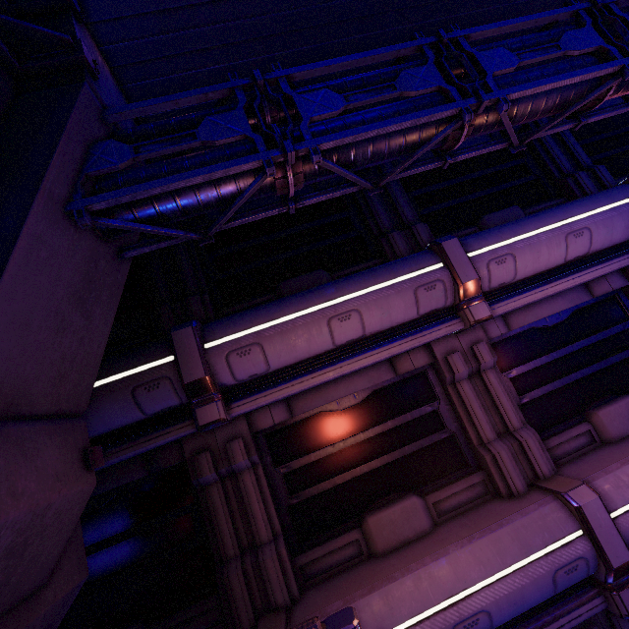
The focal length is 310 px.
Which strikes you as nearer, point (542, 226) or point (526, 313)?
point (542, 226)

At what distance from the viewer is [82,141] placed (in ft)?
10.7

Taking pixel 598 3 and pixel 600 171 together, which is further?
pixel 600 171

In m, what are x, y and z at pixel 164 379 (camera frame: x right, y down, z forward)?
(-2.41, 1.05, 5.05)

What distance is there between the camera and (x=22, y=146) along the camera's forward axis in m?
2.94

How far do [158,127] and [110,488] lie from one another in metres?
5.89

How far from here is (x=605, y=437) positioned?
6129 mm

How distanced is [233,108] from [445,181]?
5.98 m

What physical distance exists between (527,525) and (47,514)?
6.25 meters

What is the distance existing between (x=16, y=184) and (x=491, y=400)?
299 inches

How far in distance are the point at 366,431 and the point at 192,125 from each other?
572 cm

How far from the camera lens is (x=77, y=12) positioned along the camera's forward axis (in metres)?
3.52

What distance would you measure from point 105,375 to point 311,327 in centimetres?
339

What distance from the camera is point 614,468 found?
207 inches

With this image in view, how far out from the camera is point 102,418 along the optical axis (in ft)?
16.3

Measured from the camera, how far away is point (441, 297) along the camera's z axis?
587 centimetres

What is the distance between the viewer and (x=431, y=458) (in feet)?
20.2

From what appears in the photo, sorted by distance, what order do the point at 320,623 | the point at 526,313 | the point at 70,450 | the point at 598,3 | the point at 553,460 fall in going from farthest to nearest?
the point at 526,313 → the point at 553,460 → the point at 598,3 → the point at 70,450 → the point at 320,623

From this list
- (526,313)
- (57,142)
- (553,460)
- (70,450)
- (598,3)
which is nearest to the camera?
(57,142)

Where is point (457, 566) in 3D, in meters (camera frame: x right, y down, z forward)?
(2.10, 3.71, 4.62)

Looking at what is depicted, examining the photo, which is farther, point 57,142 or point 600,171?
point 600,171

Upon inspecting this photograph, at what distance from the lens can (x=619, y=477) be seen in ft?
16.9

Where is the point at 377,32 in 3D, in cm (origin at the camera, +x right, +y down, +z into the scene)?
(107, -475, 531)
